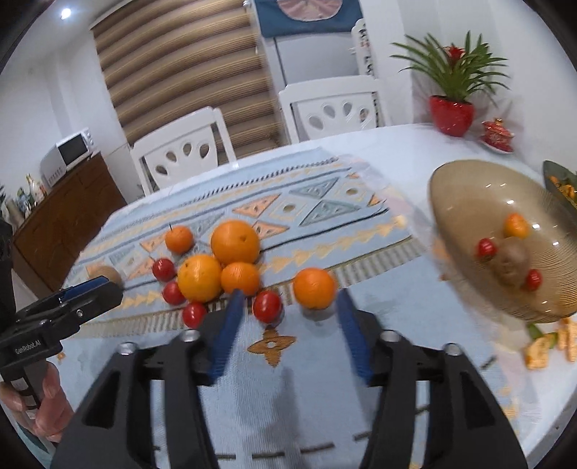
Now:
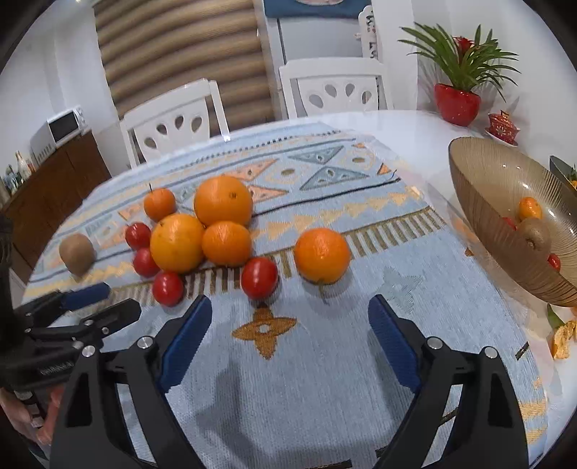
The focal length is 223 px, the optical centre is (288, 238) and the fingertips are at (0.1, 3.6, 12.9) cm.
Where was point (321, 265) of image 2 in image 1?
[312, 297]
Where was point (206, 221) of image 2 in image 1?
[223, 260]
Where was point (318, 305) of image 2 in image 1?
[312, 326]
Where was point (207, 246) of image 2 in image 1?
[224, 282]
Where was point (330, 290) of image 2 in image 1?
[322, 314]
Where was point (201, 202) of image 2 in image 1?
[217, 245]
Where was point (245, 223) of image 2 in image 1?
[254, 260]
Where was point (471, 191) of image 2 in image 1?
[445, 221]
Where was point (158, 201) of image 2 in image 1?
[178, 239]
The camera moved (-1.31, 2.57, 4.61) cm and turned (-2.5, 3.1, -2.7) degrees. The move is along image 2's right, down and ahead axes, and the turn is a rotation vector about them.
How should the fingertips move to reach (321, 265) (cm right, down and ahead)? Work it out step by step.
In image 1: (312, 297)
Lens distortion: small
Corrected for the turn = (312, 297) rotated by (2.5, -3.1, 2.7) degrees = (297, 287)
Shift in x = 297 - 321 = -24 px
Pixels from centre = 297 - 288 = 9 px
Depth = (focal length * move right - pixels from centre * move ahead) / shift = (223 * (-1.31) - 9 * 4.61) / (-24) = (-292.13 - 41.49) / (-24) = -333.62 / (-24) = 13.9 cm
Right of the camera = (x - centre x) * depth / focal length = (321 - 288) * 13.9 / 223 = 2.1 cm
Down from the camera = (y - centre y) * depth / focal length = (265 - 238) * 13.9 / 223 = 1.7 cm
Offset = (right, down, depth) - fingertips = (2.1, 1.7, 13.9) - (0.1, 3.6, 12.9) = (2.0, -1.9, 1.0) cm
Between the fingers? maybe
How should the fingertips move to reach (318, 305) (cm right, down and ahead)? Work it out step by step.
In image 1: (312, 326)
Lens distortion: small
Corrected for the turn = (312, 326) rotated by (2.5, -3.1, 2.7) degrees = (296, 315)
Shift in x = 296 - 318 = -22 px
Pixels from centre = 296 - 288 = 8 px
Depth = (focal length * move right - pixels from centre * move ahead) / shift = (223 * (-1.31) - 8 * 4.61) / (-22) = (-292.13 - 36.88) / (-22) = -329.01 / (-22) = 15.0 cm
Right of the camera: about 2.1 cm
Down from the camera: about 4.7 cm
Offset = (right, down, depth) - fingertips = (2.1, 4.7, 15.0) - (0.1, 3.6, 12.9) = (2.0, 1.1, 2.1) cm
Between the fingers? no
